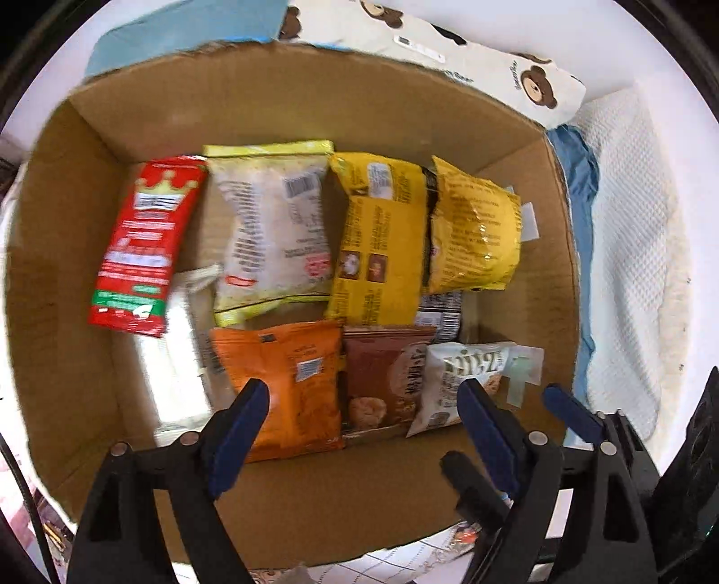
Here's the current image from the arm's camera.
**Question:** Camera distance of the orange packet at (x=288, y=387)?
A) 155 mm
B) 256 mm
**Answer:** A

**Question:** Give the depth of the spot at (x=432, y=301) relative to the camera.
A) 97 mm
B) 192 mm
**Answer:** B

**Question:** Quick one: depth of the spot at (x=148, y=368)?
A) 69 mm
B) 128 mm
**Answer:** B

